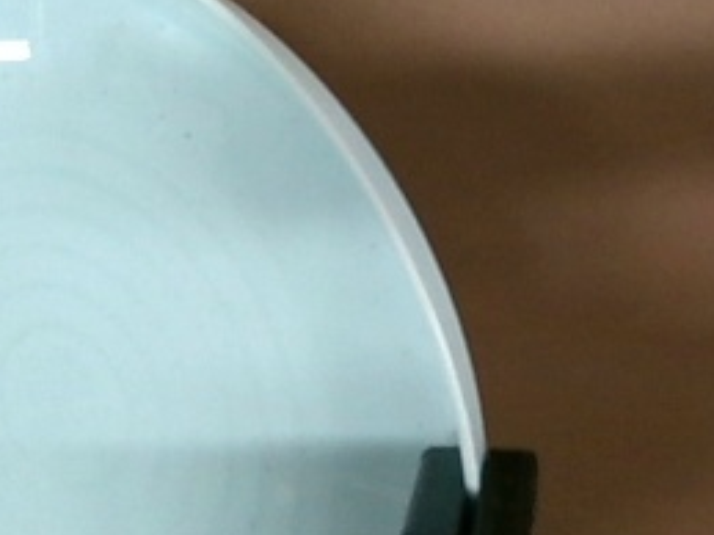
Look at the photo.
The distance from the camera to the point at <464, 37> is 23.2cm.
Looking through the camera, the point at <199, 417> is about 20.4cm away.
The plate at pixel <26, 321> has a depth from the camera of 21.8cm.
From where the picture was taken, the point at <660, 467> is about 24.8cm away.
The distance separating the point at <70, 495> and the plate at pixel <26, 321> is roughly 3.5cm.
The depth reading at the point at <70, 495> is 22.3cm.
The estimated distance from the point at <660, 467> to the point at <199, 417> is 10.9cm.
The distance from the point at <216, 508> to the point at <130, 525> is 2.1cm.
